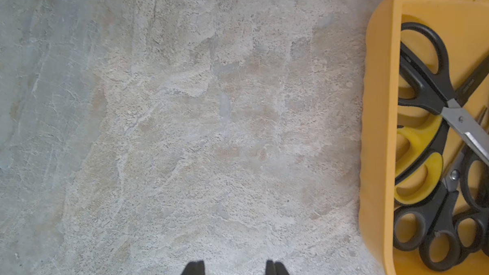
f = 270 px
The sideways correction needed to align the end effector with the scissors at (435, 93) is 16 cm to the right.
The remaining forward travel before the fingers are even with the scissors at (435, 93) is 15 cm.
